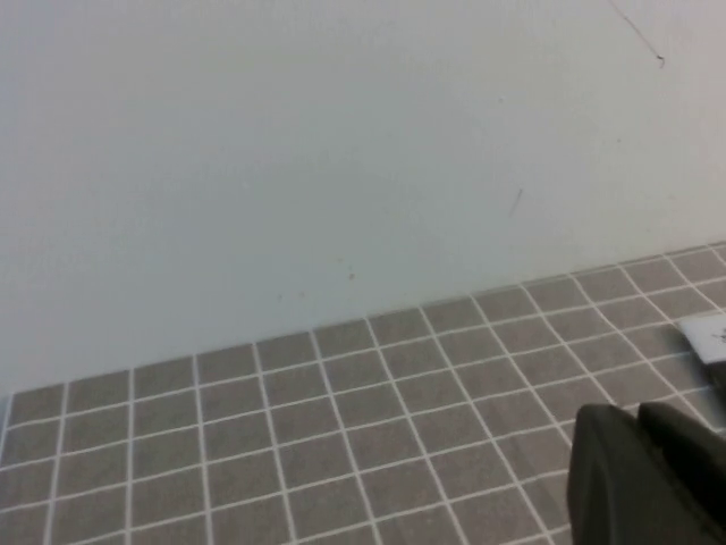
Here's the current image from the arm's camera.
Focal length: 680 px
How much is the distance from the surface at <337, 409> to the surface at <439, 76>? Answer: 262 mm
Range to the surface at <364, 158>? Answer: 522 mm
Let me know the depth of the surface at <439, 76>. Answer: 501 mm
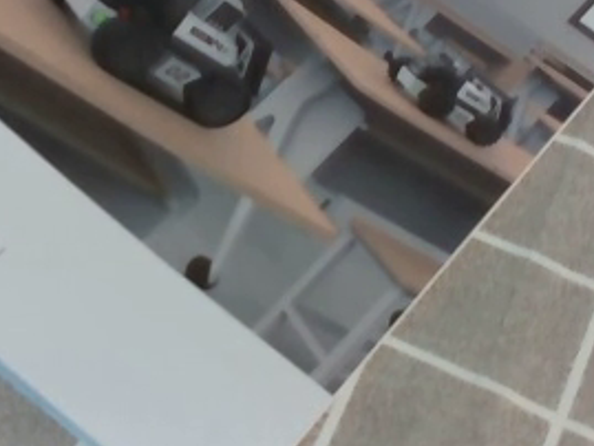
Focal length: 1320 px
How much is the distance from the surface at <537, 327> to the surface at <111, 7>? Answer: 137 mm
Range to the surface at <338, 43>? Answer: 361 mm
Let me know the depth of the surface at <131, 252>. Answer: 318 mm
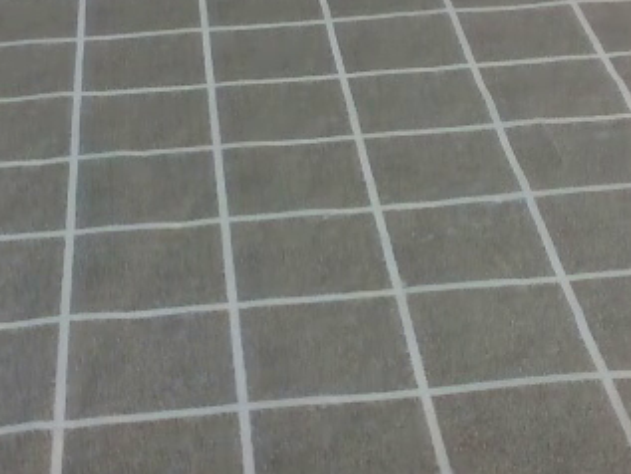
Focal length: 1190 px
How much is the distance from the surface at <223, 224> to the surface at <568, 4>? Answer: 189 mm
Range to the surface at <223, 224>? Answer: 391 mm
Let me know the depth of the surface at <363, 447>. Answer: 320 mm
